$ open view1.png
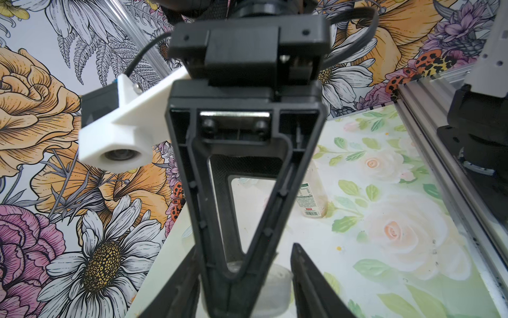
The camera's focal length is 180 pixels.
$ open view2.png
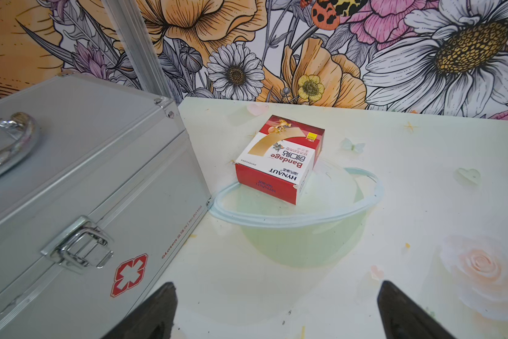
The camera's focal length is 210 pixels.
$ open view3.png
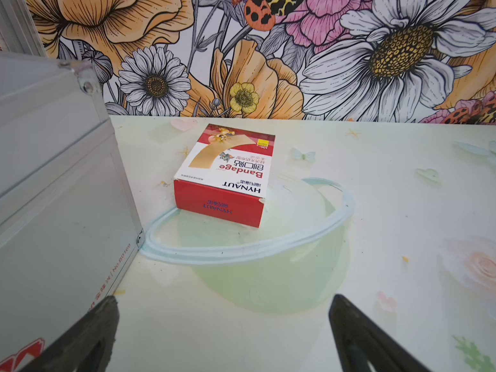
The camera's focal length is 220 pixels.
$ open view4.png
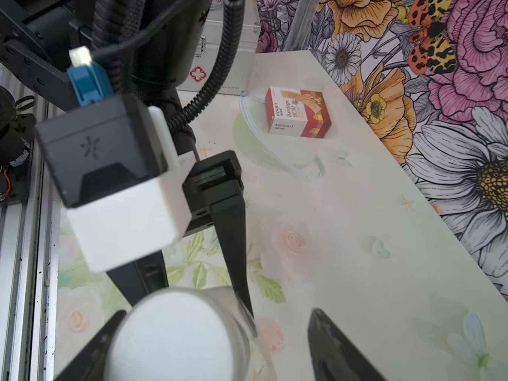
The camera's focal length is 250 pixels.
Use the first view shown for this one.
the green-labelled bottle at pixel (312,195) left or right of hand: right
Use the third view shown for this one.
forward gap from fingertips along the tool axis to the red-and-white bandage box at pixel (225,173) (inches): 6.4
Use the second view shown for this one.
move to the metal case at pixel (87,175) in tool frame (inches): left 5.4; up 0.9; forward 2.8
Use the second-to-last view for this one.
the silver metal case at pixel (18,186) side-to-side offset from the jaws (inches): left 3.7
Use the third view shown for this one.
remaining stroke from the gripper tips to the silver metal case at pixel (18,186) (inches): 1.0
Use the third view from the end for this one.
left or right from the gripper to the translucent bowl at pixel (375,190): right
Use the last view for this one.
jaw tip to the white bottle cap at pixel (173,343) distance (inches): 1.1
